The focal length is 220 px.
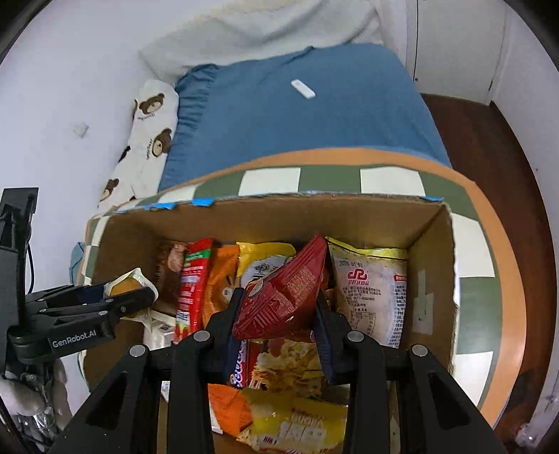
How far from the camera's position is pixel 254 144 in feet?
2.650

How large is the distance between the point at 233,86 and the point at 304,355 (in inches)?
47.24

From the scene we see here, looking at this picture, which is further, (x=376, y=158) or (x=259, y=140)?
(x=259, y=140)

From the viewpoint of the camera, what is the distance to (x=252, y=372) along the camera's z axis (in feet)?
0.547

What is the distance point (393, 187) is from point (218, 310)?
0.236m

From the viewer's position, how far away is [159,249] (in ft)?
0.917

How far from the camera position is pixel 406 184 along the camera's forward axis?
226 millimetres

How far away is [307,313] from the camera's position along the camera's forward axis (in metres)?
0.091

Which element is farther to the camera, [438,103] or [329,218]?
[438,103]

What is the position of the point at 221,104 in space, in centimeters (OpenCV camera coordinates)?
(-28.1, -60.9, 94.0)

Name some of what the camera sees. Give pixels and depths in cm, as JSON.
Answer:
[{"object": "red snack packet", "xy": [283, 299], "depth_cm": 8.8}]

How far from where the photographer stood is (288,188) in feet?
0.891

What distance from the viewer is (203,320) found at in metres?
0.202

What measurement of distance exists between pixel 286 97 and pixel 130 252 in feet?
2.877

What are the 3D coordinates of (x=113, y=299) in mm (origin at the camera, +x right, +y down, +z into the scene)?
(-126, 53, 125)

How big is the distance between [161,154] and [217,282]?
951 millimetres

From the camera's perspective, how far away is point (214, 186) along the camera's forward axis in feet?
1.004

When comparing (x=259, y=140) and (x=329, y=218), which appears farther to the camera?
(x=259, y=140)
